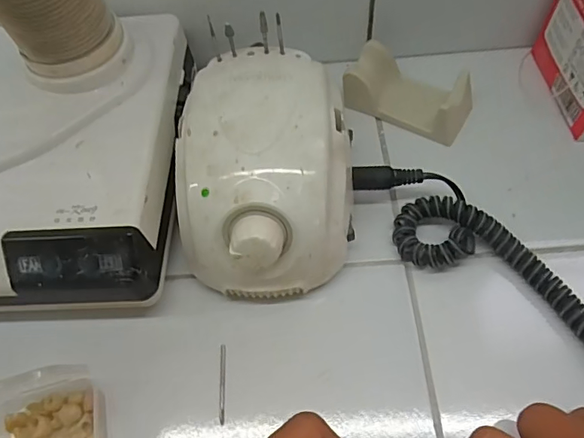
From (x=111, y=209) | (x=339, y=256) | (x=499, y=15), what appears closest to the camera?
(x=111, y=209)

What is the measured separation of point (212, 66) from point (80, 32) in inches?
3.01

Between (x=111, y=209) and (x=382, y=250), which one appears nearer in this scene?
(x=111, y=209)

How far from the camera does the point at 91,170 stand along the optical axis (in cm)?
26.7

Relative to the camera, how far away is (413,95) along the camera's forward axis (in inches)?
14.05

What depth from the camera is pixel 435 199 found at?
297 mm

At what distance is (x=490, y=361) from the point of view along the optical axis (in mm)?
288

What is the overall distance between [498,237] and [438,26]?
0.862 feet

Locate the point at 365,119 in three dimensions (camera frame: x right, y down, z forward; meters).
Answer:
(0.057, -0.078, 0.361)

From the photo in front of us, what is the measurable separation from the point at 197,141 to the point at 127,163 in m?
0.045

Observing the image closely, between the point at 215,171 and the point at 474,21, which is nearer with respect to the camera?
the point at 215,171

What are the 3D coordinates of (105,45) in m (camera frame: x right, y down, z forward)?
(-0.114, -0.106, 0.282)

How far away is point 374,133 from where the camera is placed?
0.356m

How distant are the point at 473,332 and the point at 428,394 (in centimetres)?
6.2

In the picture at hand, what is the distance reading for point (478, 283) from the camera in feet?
0.969

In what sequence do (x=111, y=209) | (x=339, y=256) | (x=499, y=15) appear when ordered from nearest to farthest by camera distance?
(x=111, y=209)
(x=339, y=256)
(x=499, y=15)

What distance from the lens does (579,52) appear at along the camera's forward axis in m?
0.317

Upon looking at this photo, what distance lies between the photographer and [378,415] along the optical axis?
252mm

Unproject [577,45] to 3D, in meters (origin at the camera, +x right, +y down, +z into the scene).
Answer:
(0.197, -0.120, 0.318)

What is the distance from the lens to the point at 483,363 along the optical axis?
29.0 centimetres

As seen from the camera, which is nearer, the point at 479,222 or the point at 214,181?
the point at 214,181

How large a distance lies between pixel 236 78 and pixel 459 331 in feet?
0.702

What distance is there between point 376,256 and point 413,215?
1.43 inches
